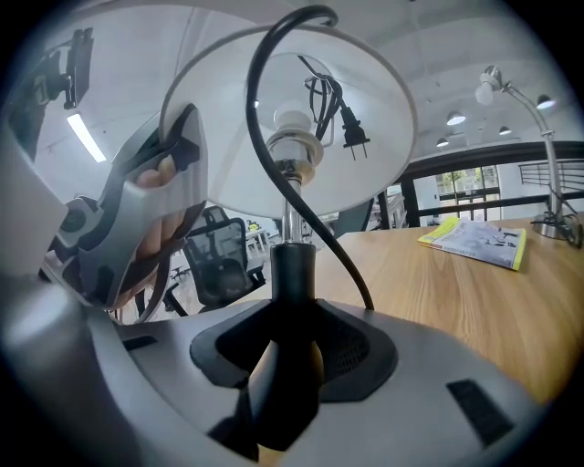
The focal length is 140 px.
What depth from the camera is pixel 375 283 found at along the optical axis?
23.7cm

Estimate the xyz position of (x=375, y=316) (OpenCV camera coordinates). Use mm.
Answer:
(48, 49, 65)

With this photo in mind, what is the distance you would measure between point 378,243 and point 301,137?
433 millimetres

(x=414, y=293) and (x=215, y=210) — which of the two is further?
(x=215, y=210)

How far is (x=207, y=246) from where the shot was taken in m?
0.93

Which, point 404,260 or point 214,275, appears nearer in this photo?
point 404,260

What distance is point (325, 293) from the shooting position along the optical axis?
0.855ft

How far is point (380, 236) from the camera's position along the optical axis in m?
0.48

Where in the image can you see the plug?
(351, 136)

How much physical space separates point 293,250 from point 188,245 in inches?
42.53

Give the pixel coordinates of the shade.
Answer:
(374, 138)

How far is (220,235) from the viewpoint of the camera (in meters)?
0.96

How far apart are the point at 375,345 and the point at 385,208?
79.7cm

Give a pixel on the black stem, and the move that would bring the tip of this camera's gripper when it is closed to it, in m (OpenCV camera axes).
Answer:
(294,275), offset (0.008, -0.023, -0.012)

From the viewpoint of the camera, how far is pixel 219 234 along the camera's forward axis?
3.155 feet

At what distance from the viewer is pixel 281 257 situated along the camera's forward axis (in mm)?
97

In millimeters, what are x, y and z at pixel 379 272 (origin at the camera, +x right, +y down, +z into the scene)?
(188, 88, 266)

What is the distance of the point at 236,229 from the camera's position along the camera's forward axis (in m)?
1.00

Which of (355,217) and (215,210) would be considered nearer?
(355,217)

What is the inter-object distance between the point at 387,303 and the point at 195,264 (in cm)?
110.1
